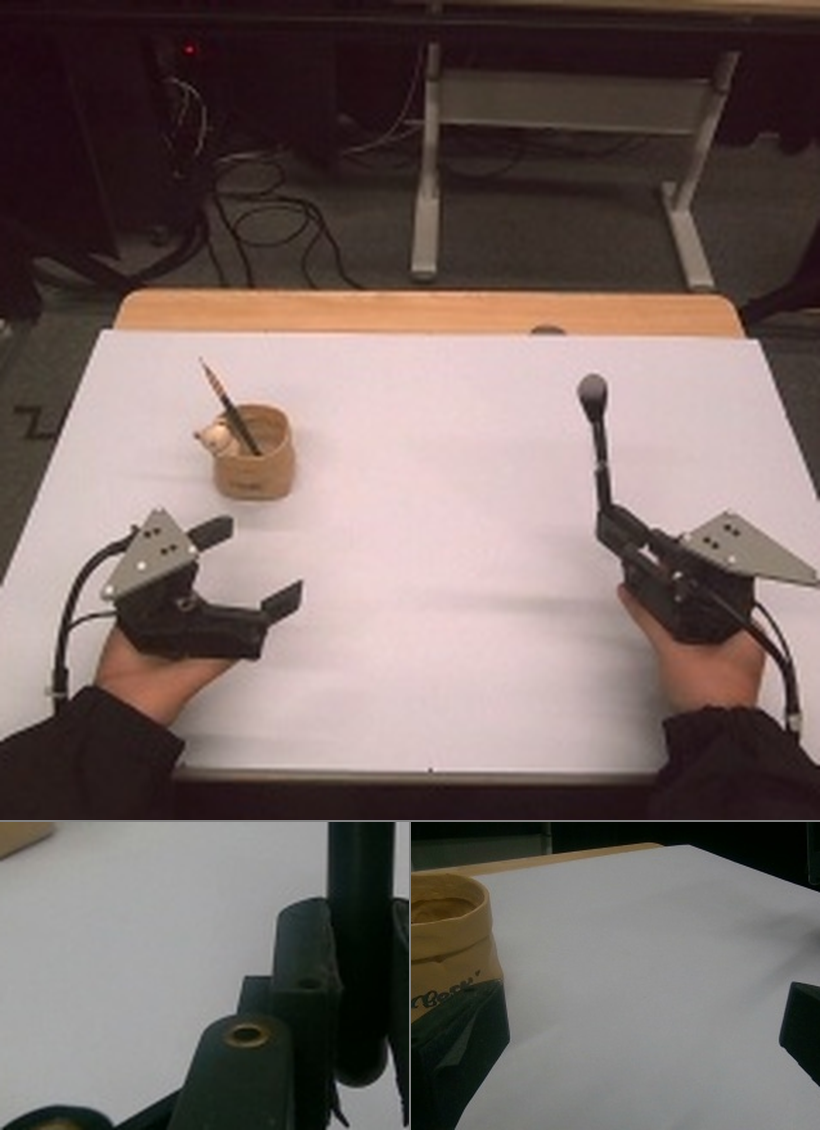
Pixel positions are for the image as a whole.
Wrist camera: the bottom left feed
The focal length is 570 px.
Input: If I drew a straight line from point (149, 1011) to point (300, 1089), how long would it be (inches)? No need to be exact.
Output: 6 inches
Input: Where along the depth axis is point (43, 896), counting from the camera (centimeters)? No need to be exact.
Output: 32 centimeters
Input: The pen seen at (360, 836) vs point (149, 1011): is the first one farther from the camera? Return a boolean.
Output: False
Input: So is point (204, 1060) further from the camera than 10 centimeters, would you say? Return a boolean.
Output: False
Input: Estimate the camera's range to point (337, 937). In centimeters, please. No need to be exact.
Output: 9 centimeters
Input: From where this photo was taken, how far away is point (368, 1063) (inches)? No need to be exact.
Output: 4 inches
